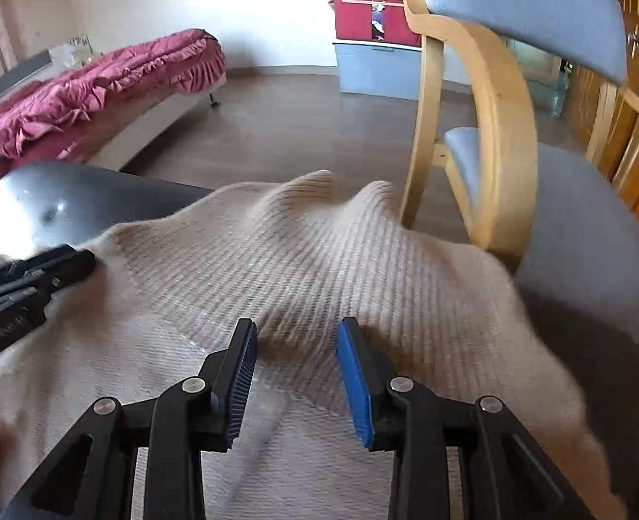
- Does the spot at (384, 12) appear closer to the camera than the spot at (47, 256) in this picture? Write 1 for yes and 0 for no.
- 0
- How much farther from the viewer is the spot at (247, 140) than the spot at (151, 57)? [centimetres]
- 39.3 centimetres
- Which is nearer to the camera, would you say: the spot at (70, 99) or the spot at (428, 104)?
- the spot at (428, 104)
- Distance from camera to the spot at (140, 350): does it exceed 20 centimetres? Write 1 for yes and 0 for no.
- 0
